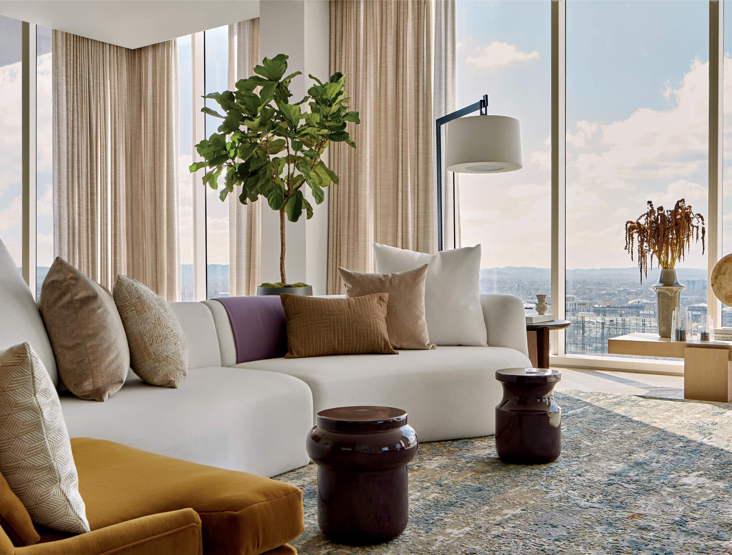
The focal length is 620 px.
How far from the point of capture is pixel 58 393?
2.01m

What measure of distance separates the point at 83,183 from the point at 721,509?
660cm

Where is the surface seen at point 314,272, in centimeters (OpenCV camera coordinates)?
(-48, -5, 568)

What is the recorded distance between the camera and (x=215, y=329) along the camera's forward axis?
2768mm

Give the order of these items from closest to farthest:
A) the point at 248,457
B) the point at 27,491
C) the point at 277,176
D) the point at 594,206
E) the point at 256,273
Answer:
the point at 27,491, the point at 248,457, the point at 277,176, the point at 594,206, the point at 256,273

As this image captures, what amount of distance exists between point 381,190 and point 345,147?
57 cm

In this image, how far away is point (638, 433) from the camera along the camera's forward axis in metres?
2.84

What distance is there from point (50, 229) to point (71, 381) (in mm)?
5326

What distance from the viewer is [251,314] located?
9.53 feet

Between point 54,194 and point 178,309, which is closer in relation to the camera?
point 178,309

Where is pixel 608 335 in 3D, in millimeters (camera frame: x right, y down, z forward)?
(1943, 468, 4969)

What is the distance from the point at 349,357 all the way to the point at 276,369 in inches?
13.5

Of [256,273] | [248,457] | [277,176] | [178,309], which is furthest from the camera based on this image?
[256,273]

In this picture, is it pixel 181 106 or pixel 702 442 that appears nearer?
pixel 702 442

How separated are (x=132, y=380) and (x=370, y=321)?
42.4 inches

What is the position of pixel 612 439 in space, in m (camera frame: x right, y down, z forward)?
(1.09, 0.72, 2.73)

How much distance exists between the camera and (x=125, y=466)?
136 cm

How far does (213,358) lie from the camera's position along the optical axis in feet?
8.89

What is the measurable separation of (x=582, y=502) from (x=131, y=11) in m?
5.89

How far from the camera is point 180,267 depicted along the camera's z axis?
6.72m

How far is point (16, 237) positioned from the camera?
20.7ft

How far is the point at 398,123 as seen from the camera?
5527mm
